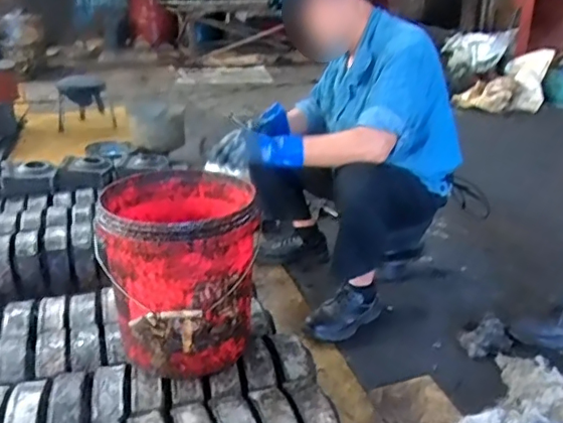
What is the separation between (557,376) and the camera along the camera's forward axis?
3.977 feet

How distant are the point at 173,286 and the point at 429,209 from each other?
0.867m

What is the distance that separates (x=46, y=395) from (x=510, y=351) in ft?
3.401

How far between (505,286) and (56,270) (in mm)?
1363

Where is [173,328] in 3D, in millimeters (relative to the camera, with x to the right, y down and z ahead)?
(-199, 216, 1061)

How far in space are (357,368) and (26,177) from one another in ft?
4.379

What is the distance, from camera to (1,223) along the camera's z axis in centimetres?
176.8

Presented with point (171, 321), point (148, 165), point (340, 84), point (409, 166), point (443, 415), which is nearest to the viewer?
point (171, 321)

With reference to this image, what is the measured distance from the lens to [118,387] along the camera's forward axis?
108.1cm

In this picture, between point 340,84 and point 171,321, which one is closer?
point 171,321

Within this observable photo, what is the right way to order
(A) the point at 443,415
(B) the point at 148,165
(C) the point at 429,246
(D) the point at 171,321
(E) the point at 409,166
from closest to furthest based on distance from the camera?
1. (D) the point at 171,321
2. (A) the point at 443,415
3. (E) the point at 409,166
4. (C) the point at 429,246
5. (B) the point at 148,165

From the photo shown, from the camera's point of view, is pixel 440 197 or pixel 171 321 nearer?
pixel 171 321

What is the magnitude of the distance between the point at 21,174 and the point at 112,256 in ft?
3.764

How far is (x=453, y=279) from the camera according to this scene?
5.892ft

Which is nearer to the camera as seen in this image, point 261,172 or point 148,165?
point 261,172

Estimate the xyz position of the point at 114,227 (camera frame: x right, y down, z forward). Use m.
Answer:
(-0.296, 0.028, 1.019)

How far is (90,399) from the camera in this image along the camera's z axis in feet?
3.517

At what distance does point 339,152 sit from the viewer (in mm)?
1386

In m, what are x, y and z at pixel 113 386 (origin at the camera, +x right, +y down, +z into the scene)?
(-0.316, 0.327, 1.081)

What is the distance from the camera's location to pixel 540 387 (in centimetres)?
123.0

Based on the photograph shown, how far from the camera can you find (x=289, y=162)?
1402mm

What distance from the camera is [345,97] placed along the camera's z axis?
1621 mm

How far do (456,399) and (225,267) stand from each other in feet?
2.092
